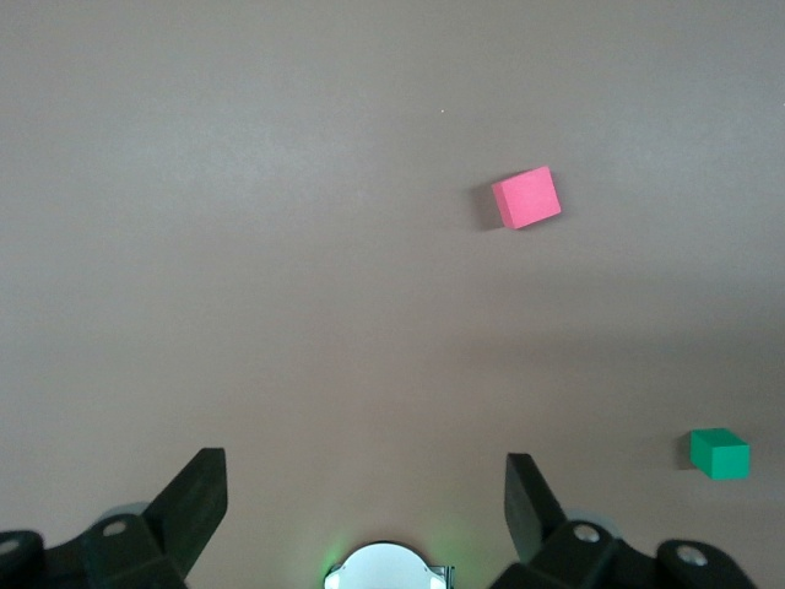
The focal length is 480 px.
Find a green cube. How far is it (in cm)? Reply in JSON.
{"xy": [718, 453], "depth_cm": 64.0}
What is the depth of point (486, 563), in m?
0.739
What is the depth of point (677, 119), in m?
0.605
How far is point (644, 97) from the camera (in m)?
0.601
